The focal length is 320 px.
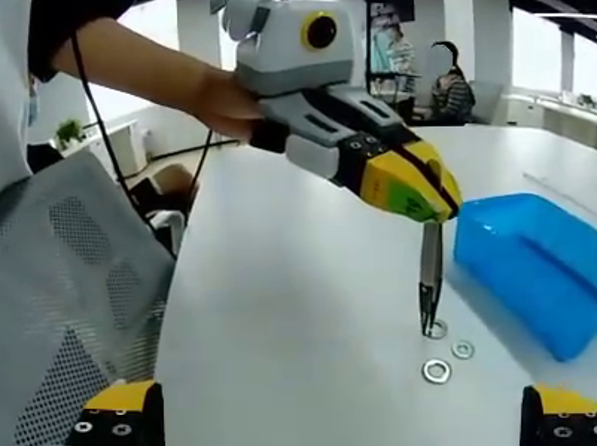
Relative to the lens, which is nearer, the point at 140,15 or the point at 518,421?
the point at 518,421

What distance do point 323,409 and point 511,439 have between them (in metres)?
0.111

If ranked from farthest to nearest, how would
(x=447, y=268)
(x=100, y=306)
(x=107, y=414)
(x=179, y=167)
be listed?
(x=179, y=167) → (x=447, y=268) → (x=100, y=306) → (x=107, y=414)

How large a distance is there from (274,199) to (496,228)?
0.292 metres

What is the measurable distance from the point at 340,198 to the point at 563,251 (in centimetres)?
28.7

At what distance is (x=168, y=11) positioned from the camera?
11.462 feet

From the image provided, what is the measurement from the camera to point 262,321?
0.760 feet

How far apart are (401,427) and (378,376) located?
3.9cm

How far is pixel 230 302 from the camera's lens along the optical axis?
0.840 feet

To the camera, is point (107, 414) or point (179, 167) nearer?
point (107, 414)

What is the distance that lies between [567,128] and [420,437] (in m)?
3.430

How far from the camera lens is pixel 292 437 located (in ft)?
0.468

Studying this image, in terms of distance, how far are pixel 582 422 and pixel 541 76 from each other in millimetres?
6030

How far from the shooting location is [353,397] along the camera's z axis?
0.162 m

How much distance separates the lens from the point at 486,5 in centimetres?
288.6

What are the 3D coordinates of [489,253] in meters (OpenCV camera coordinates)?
(0.151, 0.023, 0.218)

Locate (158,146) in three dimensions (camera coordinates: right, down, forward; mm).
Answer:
(-2115, -1160, 4304)

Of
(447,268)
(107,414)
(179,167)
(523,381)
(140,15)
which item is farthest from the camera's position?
(140,15)

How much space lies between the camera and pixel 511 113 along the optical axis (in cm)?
280.9

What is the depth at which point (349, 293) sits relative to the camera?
24.9cm

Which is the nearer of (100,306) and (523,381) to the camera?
(523,381)

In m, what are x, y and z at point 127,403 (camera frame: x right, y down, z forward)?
(-0.062, 0.059, 0.084)

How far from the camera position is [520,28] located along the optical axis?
135.05 inches
